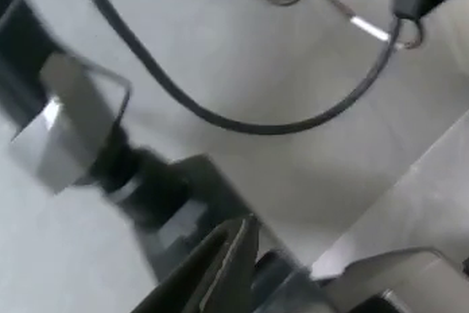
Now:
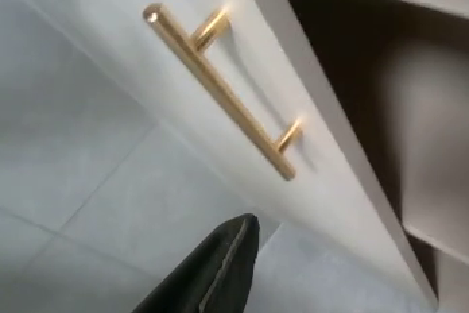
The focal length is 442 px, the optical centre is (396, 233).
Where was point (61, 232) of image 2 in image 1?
[266, 82]
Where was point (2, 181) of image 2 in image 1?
[235, 25]
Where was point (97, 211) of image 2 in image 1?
[294, 70]
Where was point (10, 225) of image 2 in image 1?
[234, 65]
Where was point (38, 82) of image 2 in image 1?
out of view
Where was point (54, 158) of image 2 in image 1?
[272, 13]
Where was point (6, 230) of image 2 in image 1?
[231, 68]
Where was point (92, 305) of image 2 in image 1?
[276, 156]
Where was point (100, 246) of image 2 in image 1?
[291, 103]
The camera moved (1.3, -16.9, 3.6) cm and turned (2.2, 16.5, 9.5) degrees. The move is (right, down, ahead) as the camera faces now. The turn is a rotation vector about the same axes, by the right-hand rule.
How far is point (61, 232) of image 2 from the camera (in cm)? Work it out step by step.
In image 1: (266, 82)
Lens distortion: small
Corrected for the turn = (266, 82) rotated by (-2.2, -16.5, -9.5) degrees = (87, 118)
Disparity in y = 118 − 232 = -114 px
Pixels from centre = 118 − 233 = -115 px
Depth = (focal length × move down − pixels from centre × move ahead) ÷ disparity = (442 × (-16.9) − (-115) × 3.6) ÷ (-114) = (-7469.8 − (-414)) ÷ (-114) = -7055.8 ÷ (-114) = 61.9 cm
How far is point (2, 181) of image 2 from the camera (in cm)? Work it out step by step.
In image 1: (235, 25)
Lens distortion: small
Corrected for the turn = (235, 25) rotated by (-2.2, -16.5, -9.5) degrees = (35, 56)
Disparity in y = 56 − 181 = -125 px
Pixels from centre = 56 − 233 = -177 px
Depth = (focal length × move down − pixels from centre × move ahead) ÷ disparity = (442 × (-16.9) − (-177) × 3.6) ÷ (-125) = (-7469.8 − (-637.2)) ÷ (-125) = -6832.6 ÷ (-125) = 54.7 cm
